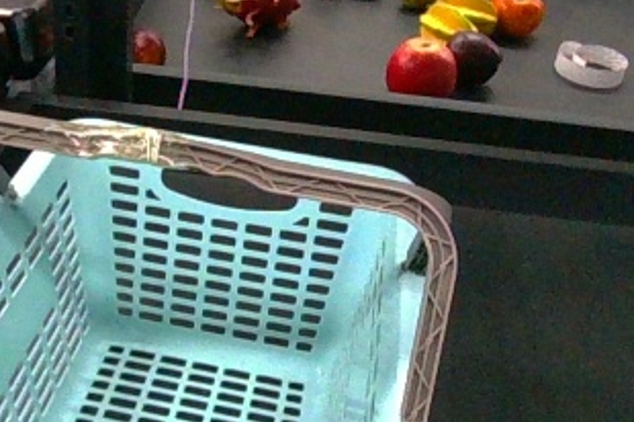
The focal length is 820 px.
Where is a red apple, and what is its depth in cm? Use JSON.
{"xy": [420, 70], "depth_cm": 111.0}
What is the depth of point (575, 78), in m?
1.24
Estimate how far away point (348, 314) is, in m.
0.66
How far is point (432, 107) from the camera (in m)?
1.00
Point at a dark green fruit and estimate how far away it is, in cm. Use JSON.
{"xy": [479, 56], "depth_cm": 115.4}
